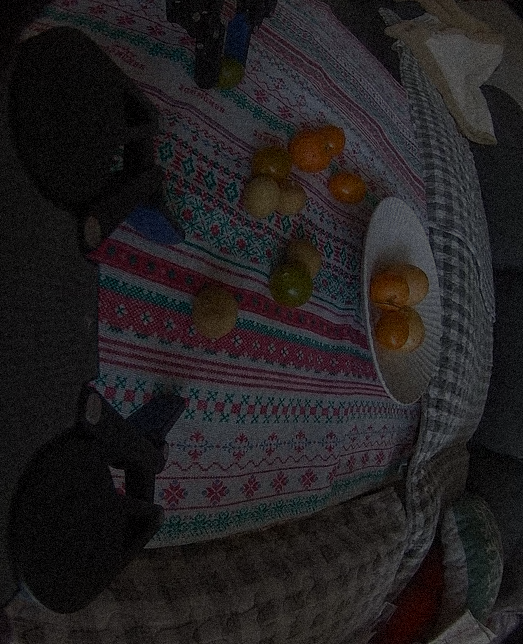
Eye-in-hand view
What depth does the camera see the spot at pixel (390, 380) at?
Looks like 25.7 cm.

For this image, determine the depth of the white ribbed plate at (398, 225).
28.7 cm or so.

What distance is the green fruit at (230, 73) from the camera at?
Somewhere near 15.8 cm.

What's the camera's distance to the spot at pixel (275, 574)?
The spot at pixel (275, 574) sits about 16.3 cm away.

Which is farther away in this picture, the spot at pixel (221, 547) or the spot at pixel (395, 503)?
It would be the spot at pixel (395, 503).

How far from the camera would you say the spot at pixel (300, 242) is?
Close to 21.0 cm.

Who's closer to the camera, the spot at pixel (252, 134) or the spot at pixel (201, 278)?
The spot at pixel (201, 278) is nearer the lens.

